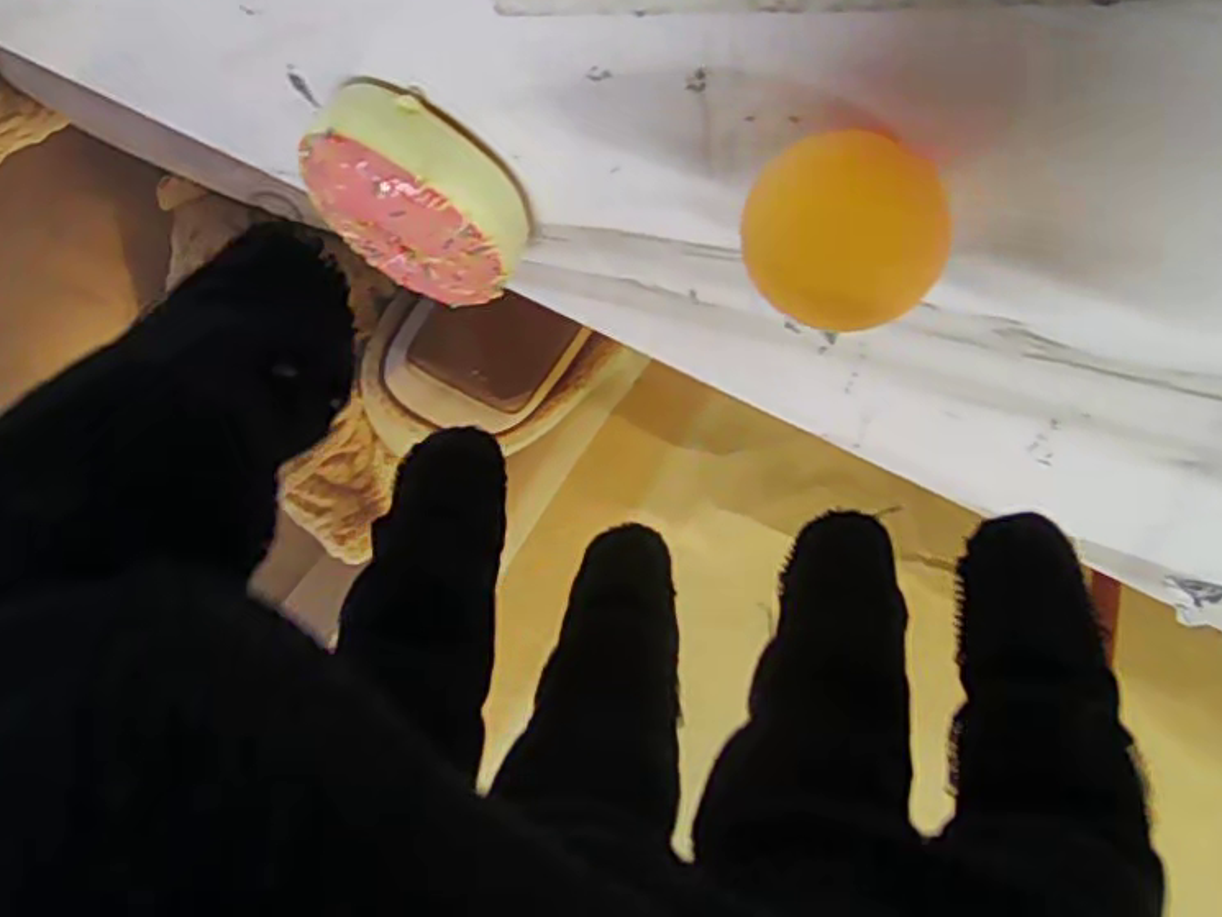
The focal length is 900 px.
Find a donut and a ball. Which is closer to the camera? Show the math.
Donut: pixel (417, 194), depth ≈ 27.1 cm
Ball: pixel (847, 228), depth ≈ 16.5 cm
Depths: 16.5 < 27.1
Answer: ball
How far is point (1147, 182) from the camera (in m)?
0.150
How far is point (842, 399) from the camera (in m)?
0.311
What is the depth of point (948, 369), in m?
0.250
